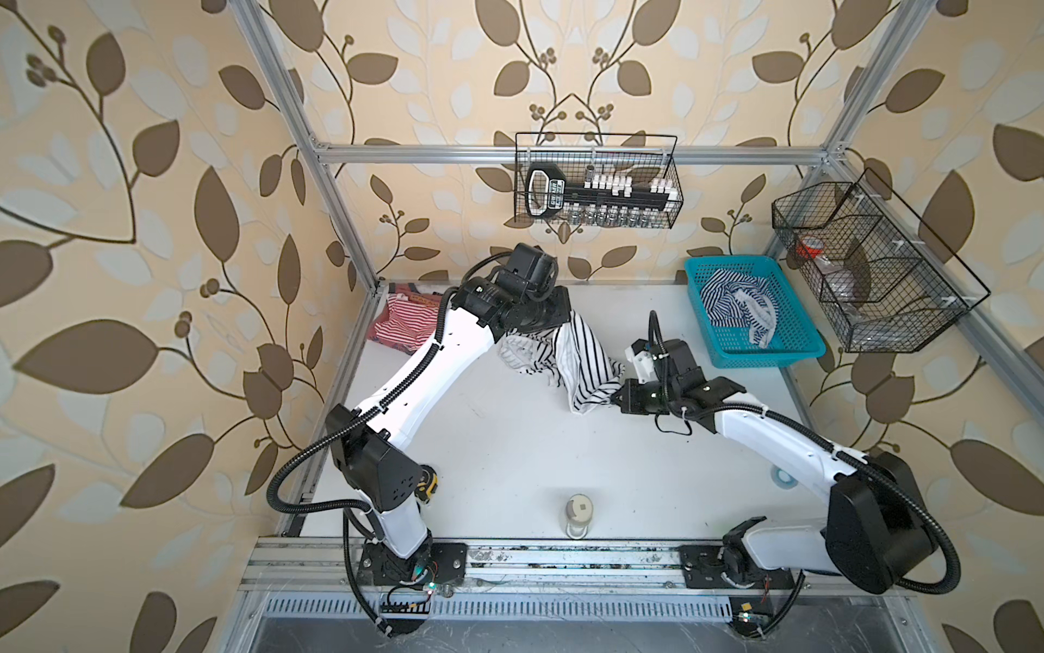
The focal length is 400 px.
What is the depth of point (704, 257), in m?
1.154
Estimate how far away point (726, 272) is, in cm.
116.2
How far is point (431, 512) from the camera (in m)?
0.833
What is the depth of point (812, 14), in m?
0.743
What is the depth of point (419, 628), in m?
0.693
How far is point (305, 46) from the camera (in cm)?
79.0
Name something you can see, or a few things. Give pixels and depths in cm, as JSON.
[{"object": "navy striped tank top", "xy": [730, 299], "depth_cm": 113.8}, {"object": "black tool set in basket", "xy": [592, 197], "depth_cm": 85.1}, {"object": "small white jar", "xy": [579, 508], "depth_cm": 72.2}, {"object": "aluminium front rail", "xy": [505, 581], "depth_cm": 74.1}, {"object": "teal plastic basket", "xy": [752, 314], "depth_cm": 109.4}]
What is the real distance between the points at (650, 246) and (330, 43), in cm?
88.4
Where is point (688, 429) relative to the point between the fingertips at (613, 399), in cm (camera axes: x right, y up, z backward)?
10.4, -2.4, 15.1
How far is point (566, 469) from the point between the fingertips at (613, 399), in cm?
19.6
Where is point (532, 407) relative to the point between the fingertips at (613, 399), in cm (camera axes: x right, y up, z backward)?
-17.7, -4.2, -10.9
